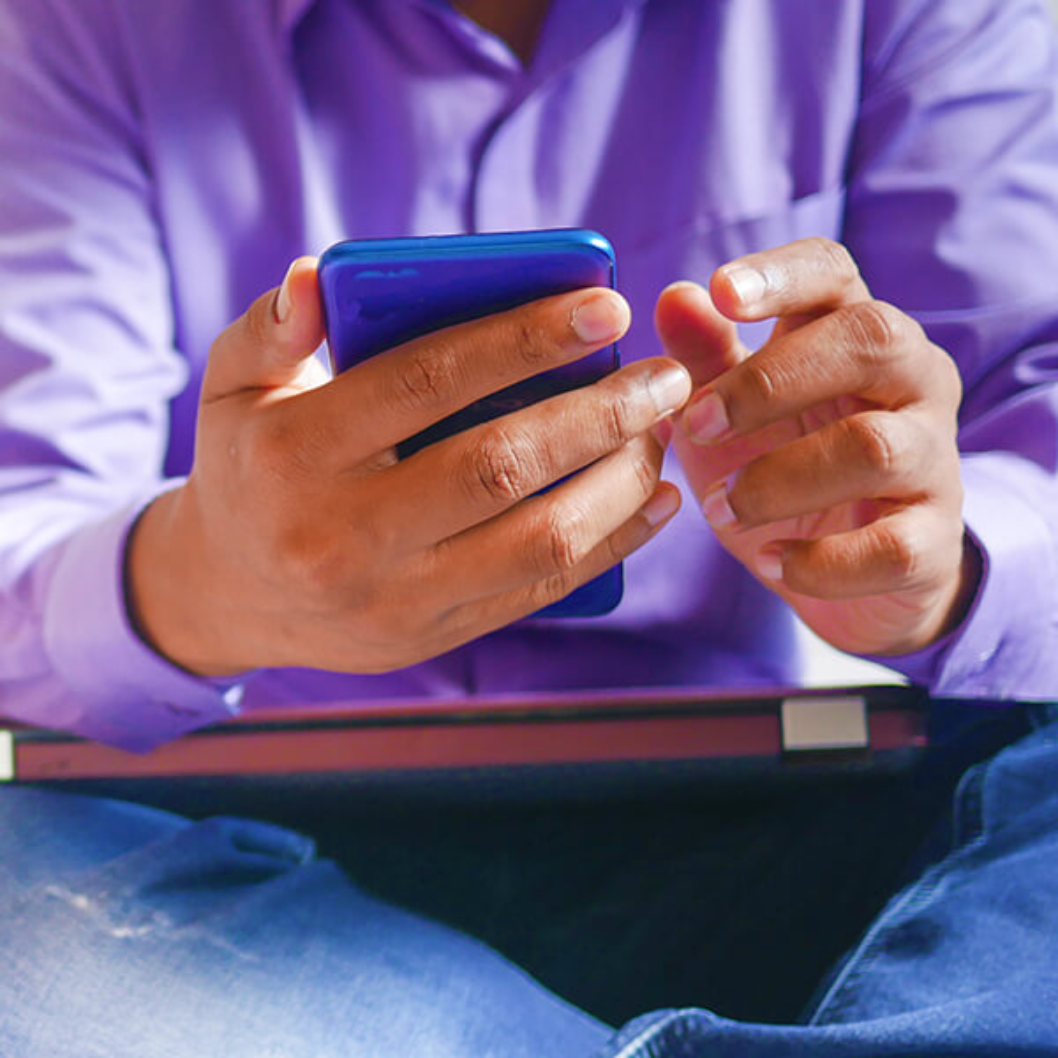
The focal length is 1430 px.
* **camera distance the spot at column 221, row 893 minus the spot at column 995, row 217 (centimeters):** -8.7
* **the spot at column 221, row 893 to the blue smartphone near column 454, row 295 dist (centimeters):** 19.6
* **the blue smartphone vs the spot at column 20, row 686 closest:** blue smartphone
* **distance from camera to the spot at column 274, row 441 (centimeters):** 36.5
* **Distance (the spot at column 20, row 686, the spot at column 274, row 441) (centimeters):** 18.9
